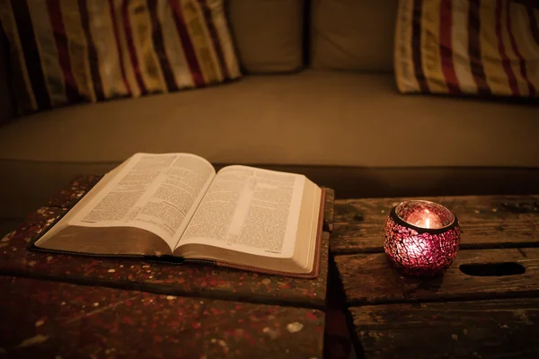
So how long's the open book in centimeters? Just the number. 32
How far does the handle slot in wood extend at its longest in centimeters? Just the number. 8
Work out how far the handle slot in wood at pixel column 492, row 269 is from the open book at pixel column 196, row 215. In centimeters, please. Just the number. 39
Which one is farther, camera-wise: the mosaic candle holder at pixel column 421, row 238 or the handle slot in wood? handle slot in wood
